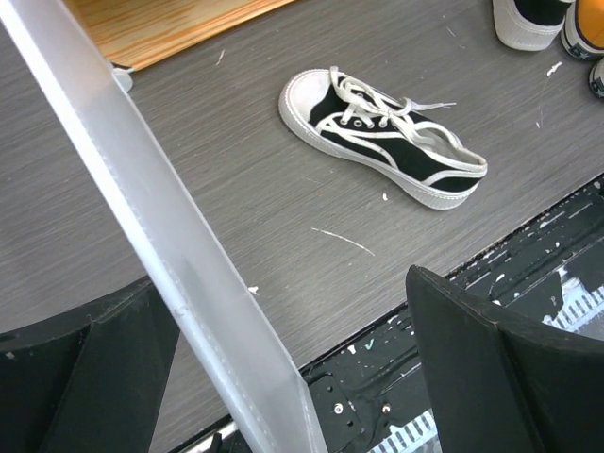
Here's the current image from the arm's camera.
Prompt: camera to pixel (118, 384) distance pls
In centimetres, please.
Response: 9.2

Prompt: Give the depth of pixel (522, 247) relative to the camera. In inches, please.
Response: 17.5

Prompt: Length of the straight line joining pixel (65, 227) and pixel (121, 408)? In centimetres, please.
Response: 38.2

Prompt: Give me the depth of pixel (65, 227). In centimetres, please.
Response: 40.5

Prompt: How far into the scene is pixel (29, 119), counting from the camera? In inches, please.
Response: 16.7

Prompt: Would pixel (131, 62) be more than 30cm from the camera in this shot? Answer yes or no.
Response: Yes

